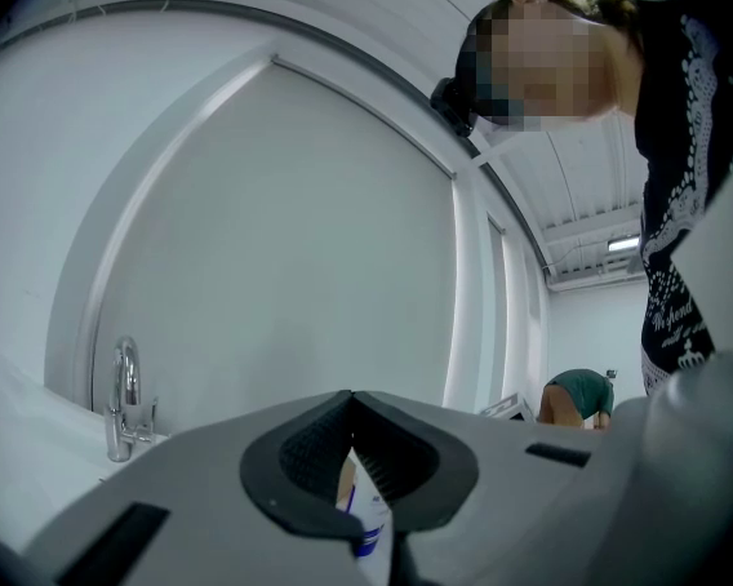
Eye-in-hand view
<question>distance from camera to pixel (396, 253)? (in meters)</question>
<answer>0.944 m.</answer>
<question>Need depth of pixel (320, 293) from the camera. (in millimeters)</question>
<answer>689 mm.</answer>
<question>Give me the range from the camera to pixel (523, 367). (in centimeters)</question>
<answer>159.0 cm.</answer>
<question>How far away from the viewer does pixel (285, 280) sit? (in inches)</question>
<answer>24.5 in.</answer>
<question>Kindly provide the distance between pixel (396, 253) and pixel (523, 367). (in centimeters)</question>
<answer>181.1 cm.</answer>
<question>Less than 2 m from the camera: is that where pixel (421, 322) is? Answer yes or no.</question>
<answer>Yes.</answer>
